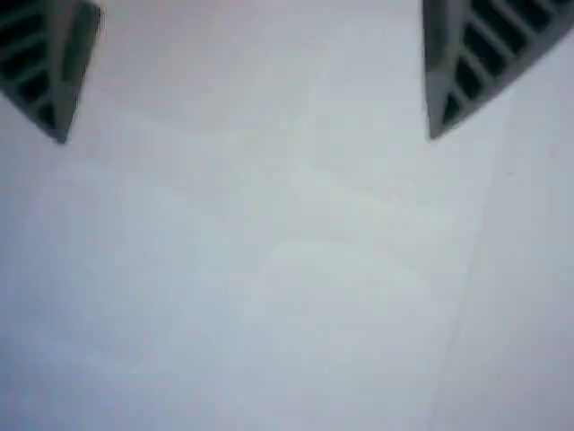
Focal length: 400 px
depth reading for the point at 4,374 (cm) ... 26
depth reading for the point at 75,394 (cm) ... 25
depth reading for the point at 387,385 (cm) ... 25
